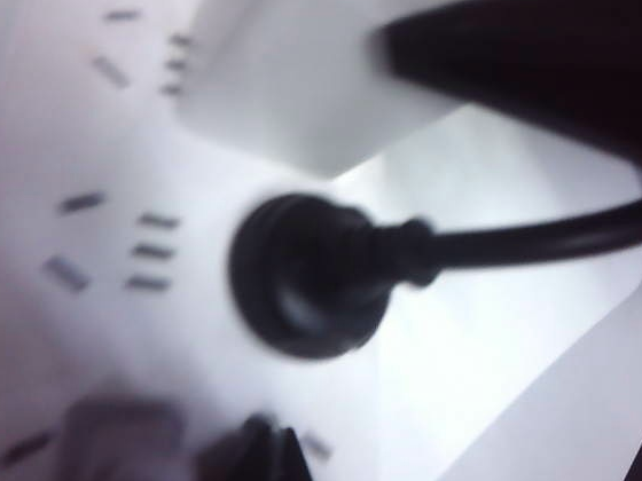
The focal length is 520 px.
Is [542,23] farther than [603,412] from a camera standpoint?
No

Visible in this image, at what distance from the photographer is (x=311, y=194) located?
11.5 cm

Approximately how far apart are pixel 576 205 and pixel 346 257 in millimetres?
175

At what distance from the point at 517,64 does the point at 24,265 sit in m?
0.085

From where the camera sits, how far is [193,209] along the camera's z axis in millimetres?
110

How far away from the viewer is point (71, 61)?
0.341 feet

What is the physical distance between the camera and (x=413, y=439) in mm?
160

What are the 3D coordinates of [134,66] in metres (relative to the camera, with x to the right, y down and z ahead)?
(-0.039, -0.037, 0.110)

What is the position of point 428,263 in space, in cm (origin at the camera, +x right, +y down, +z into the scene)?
(1.8, 0.4, 8.7)

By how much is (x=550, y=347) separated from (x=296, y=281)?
141 millimetres

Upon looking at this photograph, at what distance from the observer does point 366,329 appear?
0.112 metres

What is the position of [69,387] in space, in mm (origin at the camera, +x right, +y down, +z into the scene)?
(-43, 25, 91)

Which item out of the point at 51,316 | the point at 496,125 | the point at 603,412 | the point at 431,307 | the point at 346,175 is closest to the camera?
the point at 51,316

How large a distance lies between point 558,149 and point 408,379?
0.140 m

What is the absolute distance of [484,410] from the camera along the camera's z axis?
177 millimetres

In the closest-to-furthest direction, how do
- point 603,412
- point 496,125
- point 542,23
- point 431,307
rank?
point 542,23 < point 431,307 < point 496,125 < point 603,412

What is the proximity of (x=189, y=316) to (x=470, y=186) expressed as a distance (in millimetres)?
132

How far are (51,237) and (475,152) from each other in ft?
0.523

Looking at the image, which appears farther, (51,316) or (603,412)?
(603,412)

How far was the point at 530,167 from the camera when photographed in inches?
8.77

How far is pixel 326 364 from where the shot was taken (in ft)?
0.386

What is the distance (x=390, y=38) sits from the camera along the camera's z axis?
77 mm

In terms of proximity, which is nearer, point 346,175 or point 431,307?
point 346,175
